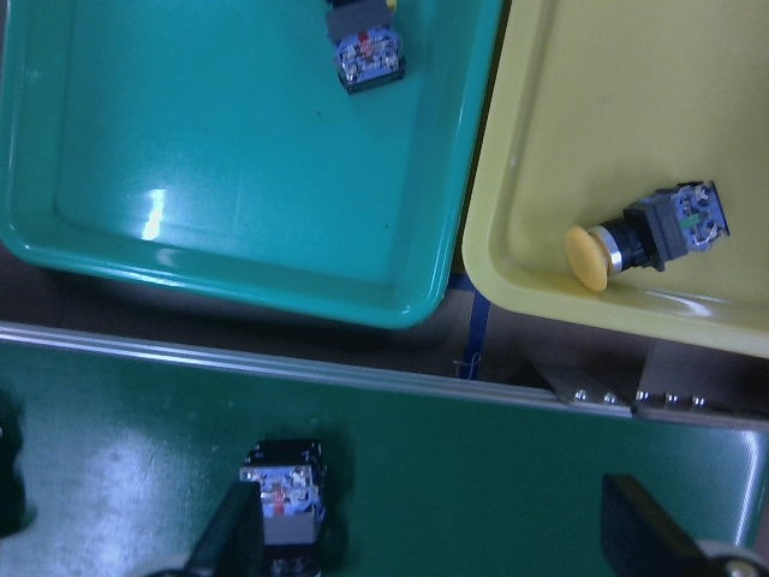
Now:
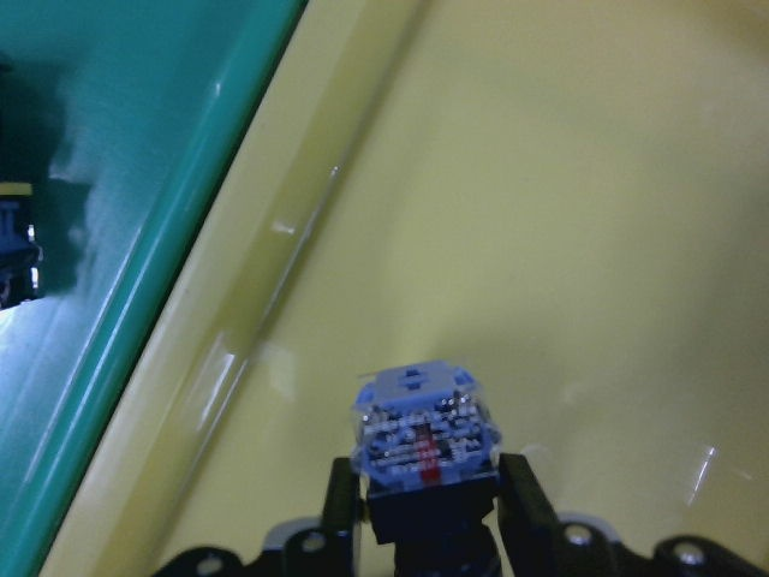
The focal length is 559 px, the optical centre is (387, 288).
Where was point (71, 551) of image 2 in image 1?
[481, 191]
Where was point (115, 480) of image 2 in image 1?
[498, 142]
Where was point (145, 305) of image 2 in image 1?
[491, 38]
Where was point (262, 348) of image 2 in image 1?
[542, 68]
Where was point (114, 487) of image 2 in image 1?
[498, 146]
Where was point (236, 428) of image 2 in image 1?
[537, 124]
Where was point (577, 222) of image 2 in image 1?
out of view
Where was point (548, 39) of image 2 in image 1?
out of view
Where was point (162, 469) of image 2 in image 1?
[513, 141]
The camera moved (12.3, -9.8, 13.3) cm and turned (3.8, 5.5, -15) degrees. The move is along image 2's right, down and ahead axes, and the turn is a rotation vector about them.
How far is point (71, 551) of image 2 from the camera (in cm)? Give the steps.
Same point in image 1: (481, 191)
Lens distortion: small
With the camera's turn undone = (481, 191) rotated by (-3.8, -5.5, 15) degrees = (443, 249)
Disparity in x = 443 - 71 = 372 px
Pixels from centre = 443 - 387 = 56 px
Depth = (focal length * move right - pixels from centre * move ahead) / disparity = (559 * 12.3 - 56 * 13.3) / 372 = (6875.7 - 744.8) / 372 = 6130.9 / 372 = 16.5 cm
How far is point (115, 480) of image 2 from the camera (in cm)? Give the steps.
Same point in image 1: (498, 142)
Lens distortion: small
With the camera's turn undone = (498, 142) rotated by (-3.8, -5.5, 15) degrees = (471, 208)
Disparity in x = 471 - 115 = 356 px
Pixels from centre = 471 - 387 = 84 px
Depth = (focal length * move right - pixels from centre * move ahead) / disparity = (559 * 12.3 - 84 * 13.3) / 356 = (6875.7 - 1117.2) / 356 = 5758.5 / 356 = 16.2 cm
